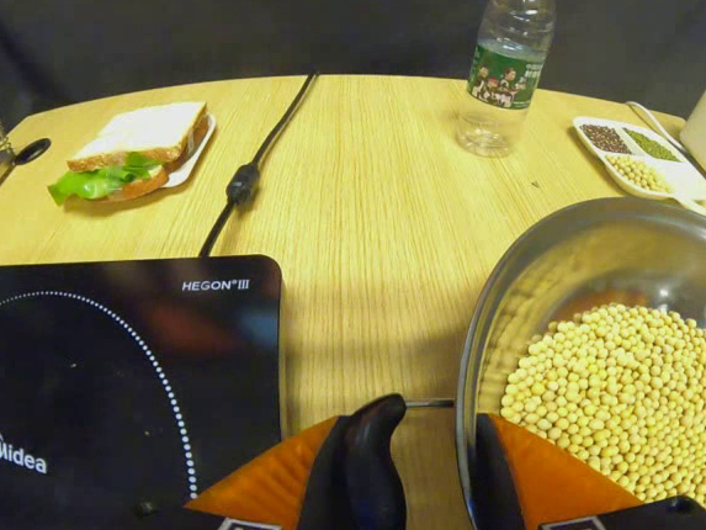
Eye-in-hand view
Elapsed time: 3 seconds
Depth estimate for point <288, 324>, please. 23.1 cm.
Is the cooktop at pixel <101, 399> out past 9 cm from the camera? Write 1 for yes and 0 for no. 1
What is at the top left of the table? A sandwich with lettuce
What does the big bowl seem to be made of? Shiny metal
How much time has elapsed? 3 seconds
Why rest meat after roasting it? Resting lets the juices settle back into the meat so fewer run out when it is cut.
What's the z-distance of the counter at pixel <360, 187> from the camera? 32.0 cm.
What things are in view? A sandwich, a black cooktop, a power cord, a plastic bottle, a divided dish of beans and a metal bowl of yellowish beans are on a table, with gripper fingers in front.
